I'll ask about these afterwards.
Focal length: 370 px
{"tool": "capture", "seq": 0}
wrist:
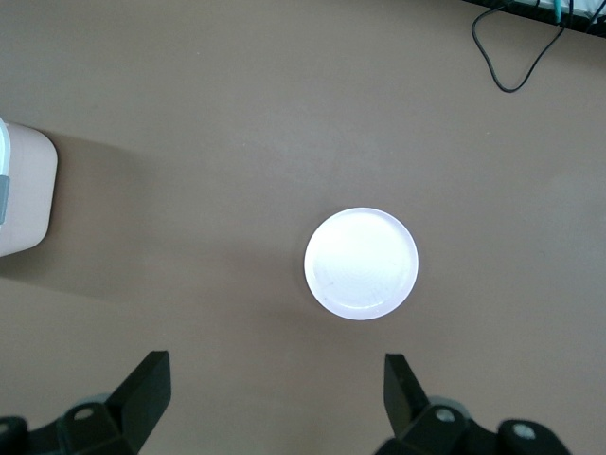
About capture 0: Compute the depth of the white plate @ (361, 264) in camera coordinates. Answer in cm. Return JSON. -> {"result_cm": 60.6}
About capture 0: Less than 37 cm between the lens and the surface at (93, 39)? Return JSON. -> {"result": false}
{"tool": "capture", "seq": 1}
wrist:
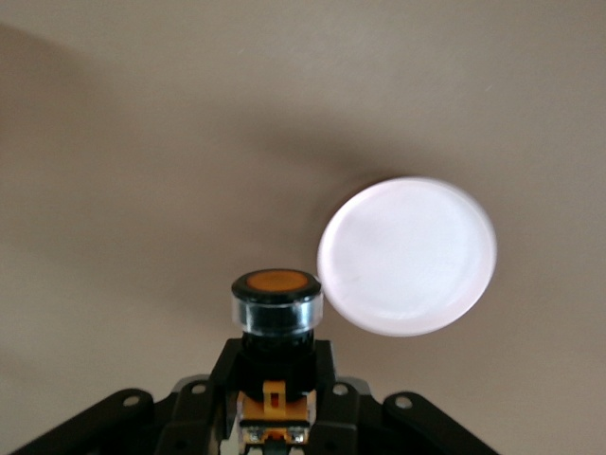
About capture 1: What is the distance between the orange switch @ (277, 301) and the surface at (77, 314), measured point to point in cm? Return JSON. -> {"result_cm": 47.5}
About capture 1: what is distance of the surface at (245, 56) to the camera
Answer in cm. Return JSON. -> {"result_cm": 35.7}
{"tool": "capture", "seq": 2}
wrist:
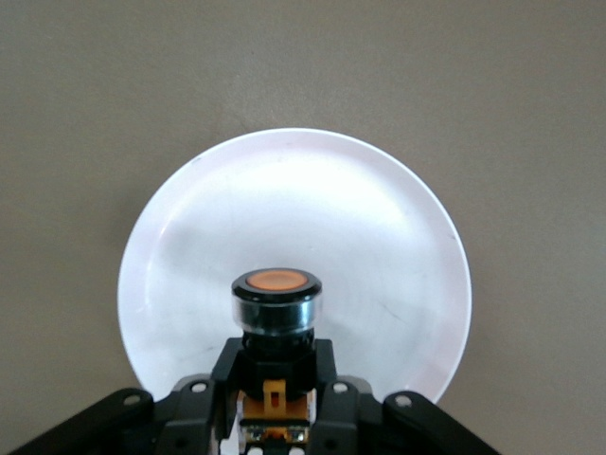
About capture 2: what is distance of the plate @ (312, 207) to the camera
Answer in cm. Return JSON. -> {"result_cm": 19.8}
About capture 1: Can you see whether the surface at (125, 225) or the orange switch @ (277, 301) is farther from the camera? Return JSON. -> {"result": "surface at (125, 225)"}
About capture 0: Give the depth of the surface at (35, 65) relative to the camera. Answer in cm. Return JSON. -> {"result_cm": 58.8}
